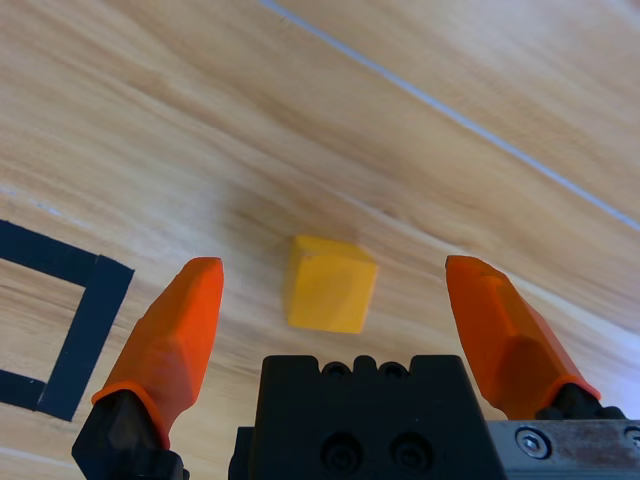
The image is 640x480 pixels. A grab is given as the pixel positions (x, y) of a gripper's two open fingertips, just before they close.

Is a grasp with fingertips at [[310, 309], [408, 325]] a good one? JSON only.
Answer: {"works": false, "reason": "finger_hits_object"}

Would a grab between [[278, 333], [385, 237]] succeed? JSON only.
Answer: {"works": true}

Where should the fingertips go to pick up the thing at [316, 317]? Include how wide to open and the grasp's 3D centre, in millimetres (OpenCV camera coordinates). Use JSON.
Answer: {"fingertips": [[269, 268], [374, 286]], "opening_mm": 62, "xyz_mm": [2, 17, 222]}

